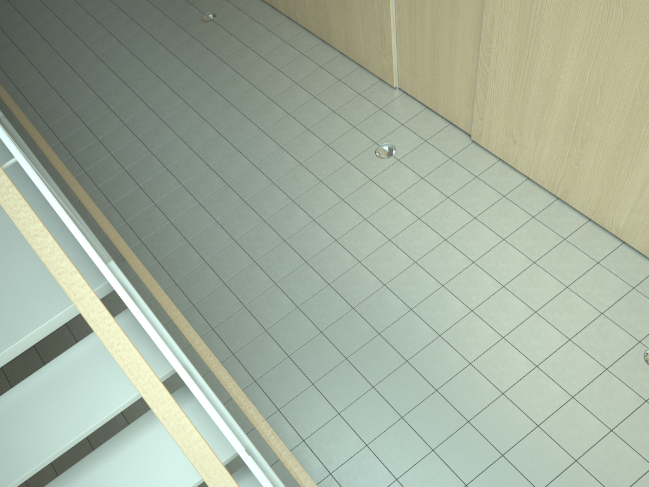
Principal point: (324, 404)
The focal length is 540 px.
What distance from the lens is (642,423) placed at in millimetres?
3531

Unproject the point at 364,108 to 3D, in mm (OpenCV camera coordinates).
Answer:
(384, -2865, 5213)

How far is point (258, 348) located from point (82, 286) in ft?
7.92

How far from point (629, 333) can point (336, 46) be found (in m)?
4.23

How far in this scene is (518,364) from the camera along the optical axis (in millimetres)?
3842

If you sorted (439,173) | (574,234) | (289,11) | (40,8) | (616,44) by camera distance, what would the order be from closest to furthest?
(616,44), (574,234), (439,173), (289,11), (40,8)

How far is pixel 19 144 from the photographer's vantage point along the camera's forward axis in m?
2.80

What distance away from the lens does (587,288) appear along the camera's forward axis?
158 inches

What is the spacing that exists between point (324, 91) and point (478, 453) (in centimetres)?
404

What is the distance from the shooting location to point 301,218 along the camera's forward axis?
4.76 meters

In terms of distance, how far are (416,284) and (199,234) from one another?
204cm

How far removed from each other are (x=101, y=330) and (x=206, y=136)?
435cm

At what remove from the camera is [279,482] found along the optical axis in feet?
8.13

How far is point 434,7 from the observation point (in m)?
4.24

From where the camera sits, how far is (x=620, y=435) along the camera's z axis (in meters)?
3.52

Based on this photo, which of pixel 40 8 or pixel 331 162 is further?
pixel 40 8

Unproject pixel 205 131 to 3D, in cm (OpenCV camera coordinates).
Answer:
(-120, -277, 546)

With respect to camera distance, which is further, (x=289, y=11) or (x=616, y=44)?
(x=289, y=11)

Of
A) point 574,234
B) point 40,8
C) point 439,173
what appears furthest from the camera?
point 40,8

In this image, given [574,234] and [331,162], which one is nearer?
[574,234]

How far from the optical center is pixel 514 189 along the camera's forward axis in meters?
4.50

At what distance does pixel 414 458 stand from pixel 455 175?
261 cm

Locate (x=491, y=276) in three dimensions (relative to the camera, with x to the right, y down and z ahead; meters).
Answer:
(1.30, -1.00, 4.19)
